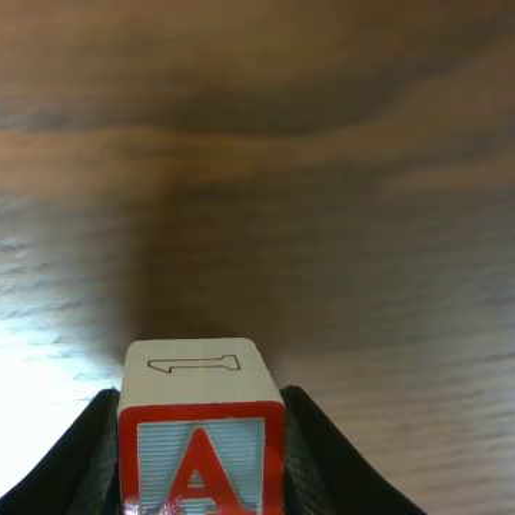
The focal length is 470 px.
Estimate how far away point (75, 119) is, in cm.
9.8
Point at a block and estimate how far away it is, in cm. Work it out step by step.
Position in the image: (200, 414)
Opposite edges: (118, 426), (283, 426)
Span in pixels = 283 - 118 = 165 px
Real span ≈ 2.8 cm
Distance = focal length · real span / span in pixels = 470 · 2.8 / 165 = 8.0 cm
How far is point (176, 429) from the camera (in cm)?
7.5
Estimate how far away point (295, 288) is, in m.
0.109
